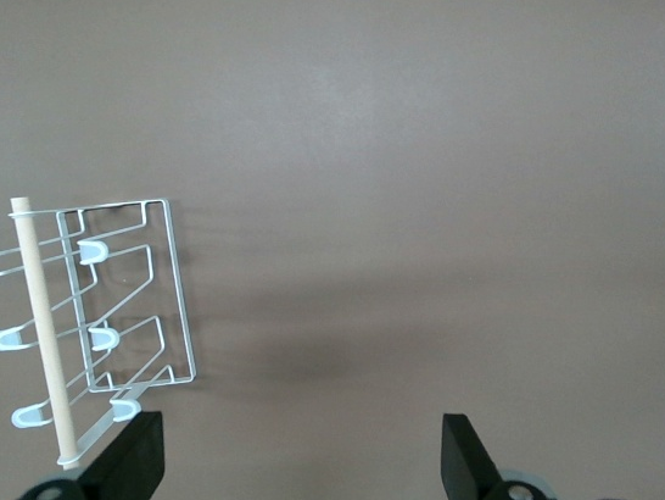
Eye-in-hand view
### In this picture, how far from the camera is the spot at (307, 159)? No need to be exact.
About 0.55 metres

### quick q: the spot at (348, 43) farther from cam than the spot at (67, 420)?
Yes

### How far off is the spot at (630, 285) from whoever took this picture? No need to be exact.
About 0.57 metres

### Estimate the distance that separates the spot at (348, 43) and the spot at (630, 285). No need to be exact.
About 0.44 metres

